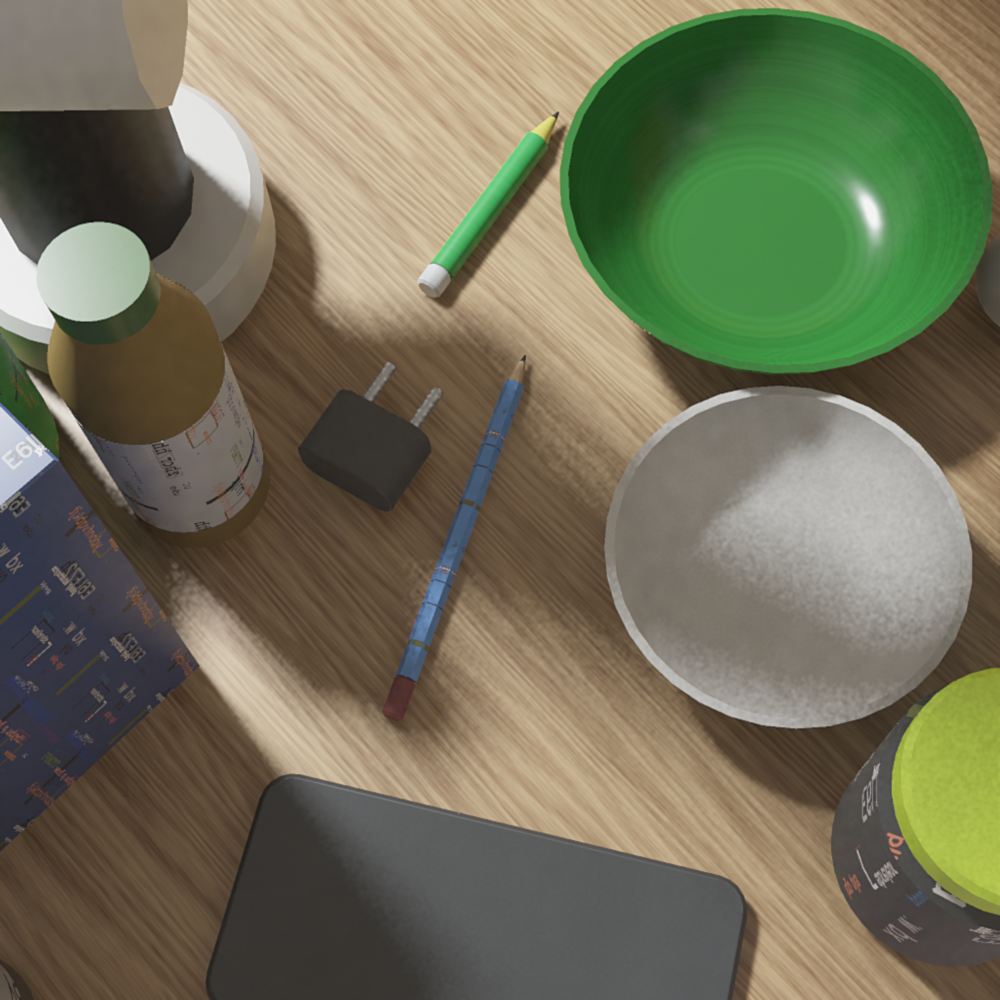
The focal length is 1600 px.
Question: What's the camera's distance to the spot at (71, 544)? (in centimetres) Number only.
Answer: 40.6

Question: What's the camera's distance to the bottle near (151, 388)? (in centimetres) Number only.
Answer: 44.6

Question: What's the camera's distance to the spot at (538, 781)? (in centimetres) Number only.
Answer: 51.0

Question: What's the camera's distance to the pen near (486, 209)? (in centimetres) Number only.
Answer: 58.1

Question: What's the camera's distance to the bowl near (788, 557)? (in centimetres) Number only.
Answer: 53.2

